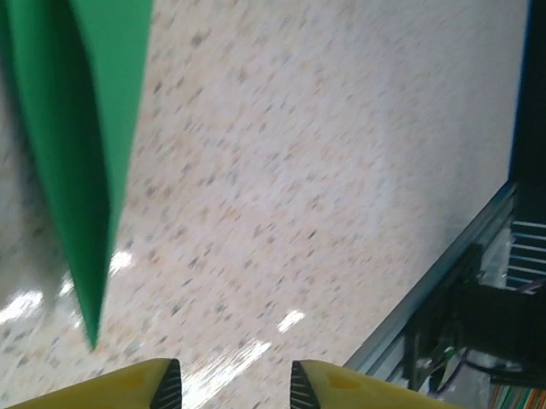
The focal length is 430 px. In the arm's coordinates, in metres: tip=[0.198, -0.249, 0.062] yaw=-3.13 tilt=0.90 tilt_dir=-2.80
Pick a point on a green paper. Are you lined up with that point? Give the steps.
Green paper: at (70, 16)
Where the gripper would land if lowered straight down: (97, 312)
Error right in the image ≈ -0.006 m
Error up in the image ≈ 0.079 m
Image right, in the arm's axes = (cos(yaw), sin(yaw)) = (cos(-3.13), sin(-3.13)) = (-1.000, -0.012)
Image up, in the arm's axes = (-sin(yaw), cos(yaw)) = (0.012, -1.000)
Move = error right × image right + error up × image up = -0.006 × (-1.000, -0.012) + 0.079 × (0.012, -1.000) = (0.007, -0.079) m
Goal = tip + move = (0.198, -0.249) + (0.007, -0.079) = (0.205, -0.328) m
Distance to move = √(0.007² + (-0.079)²) = 0.079 m
Lined up (within 0.02 m)? 0.079 ≥ 0.02, so no
